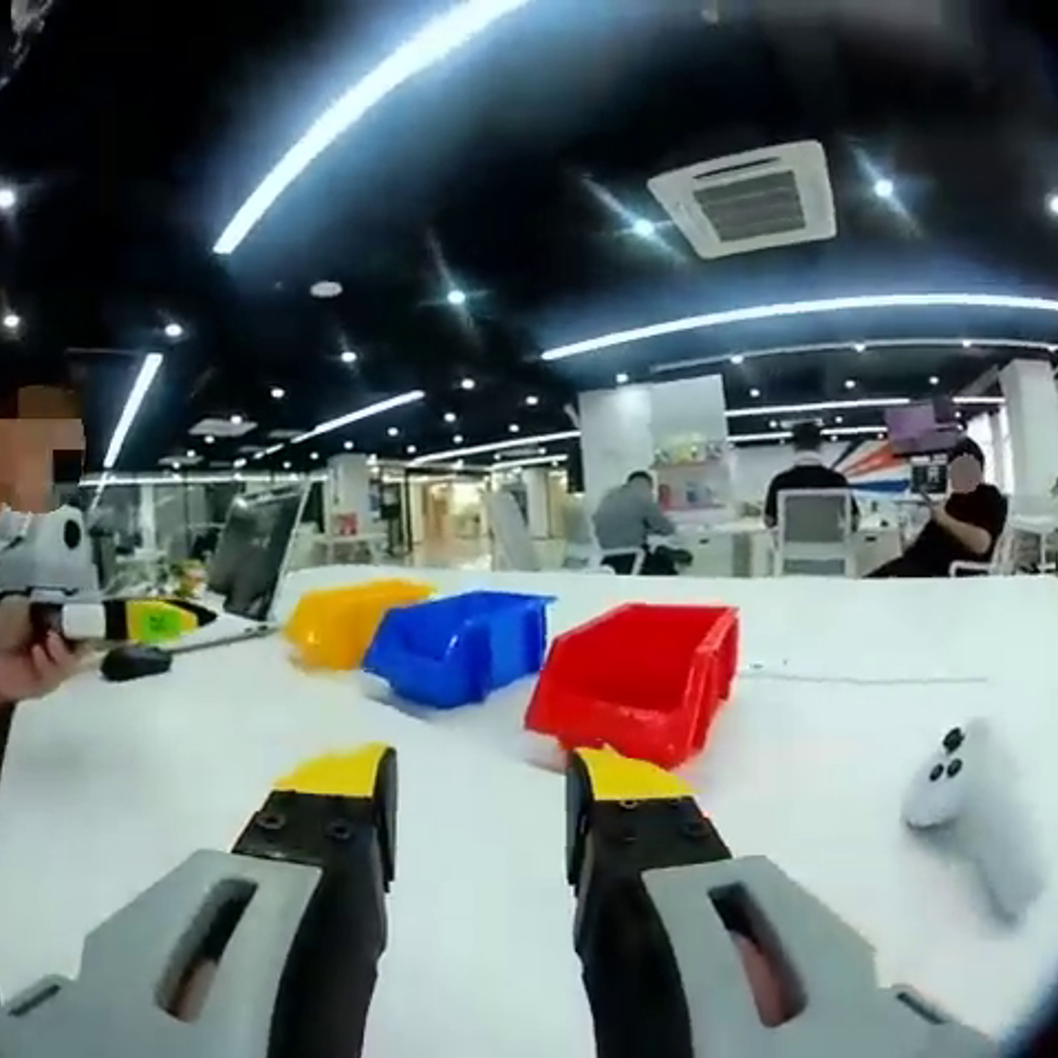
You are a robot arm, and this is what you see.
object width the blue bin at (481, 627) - 0.186 meters
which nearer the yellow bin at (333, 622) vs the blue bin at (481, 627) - the blue bin
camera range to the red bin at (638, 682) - 0.383 meters
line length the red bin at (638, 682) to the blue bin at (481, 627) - 0.149 meters
